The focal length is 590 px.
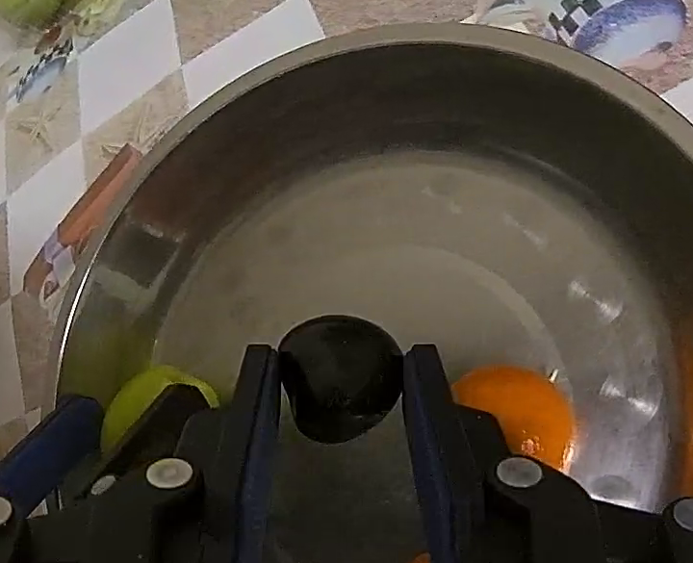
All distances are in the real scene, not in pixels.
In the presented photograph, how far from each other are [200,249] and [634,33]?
170mm

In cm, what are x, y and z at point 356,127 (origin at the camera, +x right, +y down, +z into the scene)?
(0.3, -5.0, 18.8)

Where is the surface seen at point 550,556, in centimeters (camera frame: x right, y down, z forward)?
(2.5, 3.5, 6.5)

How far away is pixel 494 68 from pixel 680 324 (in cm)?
8.7

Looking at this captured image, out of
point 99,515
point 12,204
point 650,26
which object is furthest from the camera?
point 12,204

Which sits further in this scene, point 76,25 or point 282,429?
point 76,25

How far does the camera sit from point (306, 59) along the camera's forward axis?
0.580 feet

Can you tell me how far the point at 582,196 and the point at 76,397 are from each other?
17.7 centimetres

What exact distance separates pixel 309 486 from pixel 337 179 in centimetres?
10.1

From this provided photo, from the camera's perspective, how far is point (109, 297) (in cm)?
20.5

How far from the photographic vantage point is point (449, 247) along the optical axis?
0.176 meters

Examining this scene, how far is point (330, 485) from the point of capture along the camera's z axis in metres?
0.176

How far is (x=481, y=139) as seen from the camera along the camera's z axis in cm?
17.2

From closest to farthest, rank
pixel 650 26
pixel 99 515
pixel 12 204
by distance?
pixel 99 515 → pixel 650 26 → pixel 12 204

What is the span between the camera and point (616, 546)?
0.072m

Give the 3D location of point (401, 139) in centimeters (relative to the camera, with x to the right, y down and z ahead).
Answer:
(1.8, -4.5, 18.4)

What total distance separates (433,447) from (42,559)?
62 mm

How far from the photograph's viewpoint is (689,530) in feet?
0.219

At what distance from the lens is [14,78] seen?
12.57 inches

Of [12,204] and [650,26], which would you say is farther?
[12,204]

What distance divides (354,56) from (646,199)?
0.096 meters

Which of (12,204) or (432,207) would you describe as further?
(12,204)

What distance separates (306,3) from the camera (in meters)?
0.225
